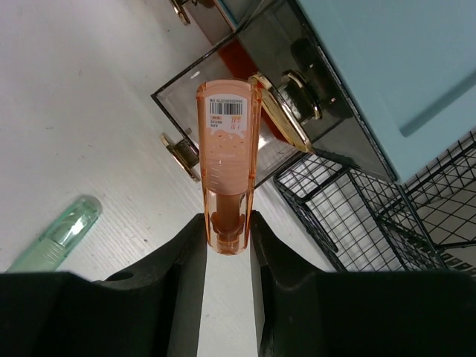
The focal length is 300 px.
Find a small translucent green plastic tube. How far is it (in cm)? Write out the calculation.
Pixel: (50, 249)
Endpoints: (46, 229), (68, 252)
Span in the image = sqrt((68 - 46)^2 + (252 - 229)^2) = 32 px
Physical span: about 2.4 cm
Distance from the camera = focal length * physical span / span in the image = 300 * 2.4 / 32 = 22.5 cm
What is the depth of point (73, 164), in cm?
21.9
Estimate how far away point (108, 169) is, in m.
0.22
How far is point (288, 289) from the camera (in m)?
0.04
